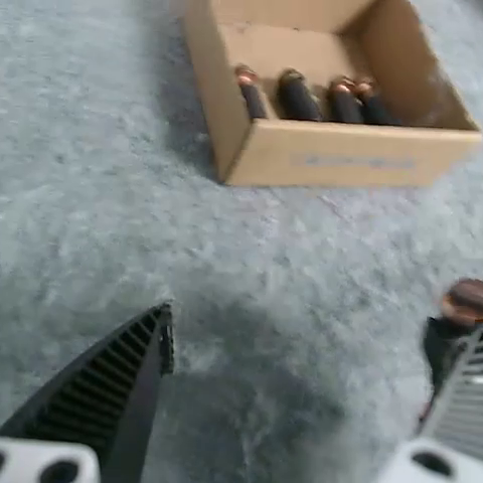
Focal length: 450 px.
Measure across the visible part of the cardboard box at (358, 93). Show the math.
Actual size: about 16.4 cm
Opposite edges: (199, 93), (456, 93)
Apparent size = 456 - 199 = 257 px
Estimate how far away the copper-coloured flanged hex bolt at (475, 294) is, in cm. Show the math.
Actual size: about 1.5 cm
Opposite edges: (475, 279), (475, 324)
Apparent size = 324 - 279 = 45 px
Distance = focal length * actual size / apparent size = 450 * 1.5 / 45 = 15.0 cm
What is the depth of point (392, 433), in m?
0.222
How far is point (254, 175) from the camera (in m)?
0.265
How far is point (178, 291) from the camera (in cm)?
22.9
